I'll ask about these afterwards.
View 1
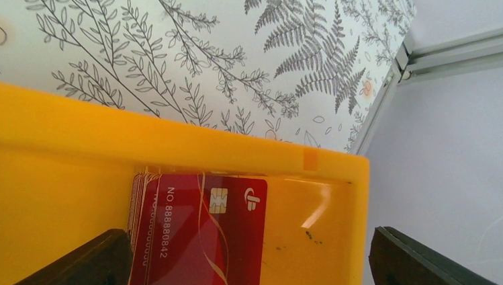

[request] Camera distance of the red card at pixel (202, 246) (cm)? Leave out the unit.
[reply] 11.9
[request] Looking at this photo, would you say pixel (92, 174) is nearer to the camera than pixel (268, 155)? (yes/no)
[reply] No
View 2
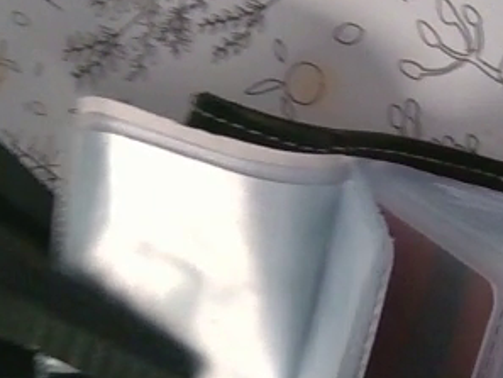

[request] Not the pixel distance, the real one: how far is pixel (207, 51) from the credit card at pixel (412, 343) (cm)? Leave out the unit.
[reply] 8.3
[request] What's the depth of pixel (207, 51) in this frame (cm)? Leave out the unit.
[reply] 16.8
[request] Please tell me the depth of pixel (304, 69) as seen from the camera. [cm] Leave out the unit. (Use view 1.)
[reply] 20.6
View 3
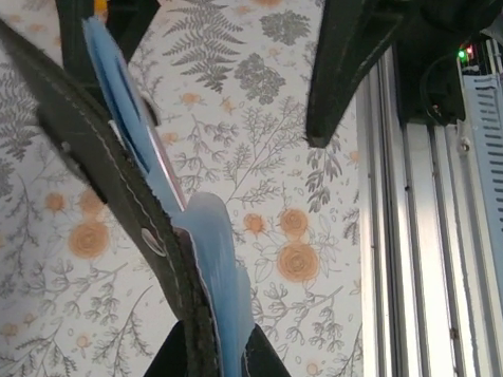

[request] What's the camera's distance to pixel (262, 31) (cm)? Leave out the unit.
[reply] 56.8
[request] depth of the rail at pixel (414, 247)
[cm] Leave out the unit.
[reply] 46.0
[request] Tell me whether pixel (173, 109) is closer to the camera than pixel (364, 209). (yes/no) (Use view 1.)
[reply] No
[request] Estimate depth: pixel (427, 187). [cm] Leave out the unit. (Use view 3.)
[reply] 48.7
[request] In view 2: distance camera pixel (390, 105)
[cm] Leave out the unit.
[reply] 14.4
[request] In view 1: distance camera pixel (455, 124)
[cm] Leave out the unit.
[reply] 28.2
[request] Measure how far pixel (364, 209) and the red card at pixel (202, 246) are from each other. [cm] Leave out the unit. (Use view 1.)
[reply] 6.6
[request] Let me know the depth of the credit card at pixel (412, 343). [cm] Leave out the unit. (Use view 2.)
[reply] 12.0
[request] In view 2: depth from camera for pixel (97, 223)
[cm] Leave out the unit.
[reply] 13.2
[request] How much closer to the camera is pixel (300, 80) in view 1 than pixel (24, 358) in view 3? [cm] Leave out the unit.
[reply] 18.0
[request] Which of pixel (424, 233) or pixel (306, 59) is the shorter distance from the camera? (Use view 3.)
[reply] pixel (424, 233)
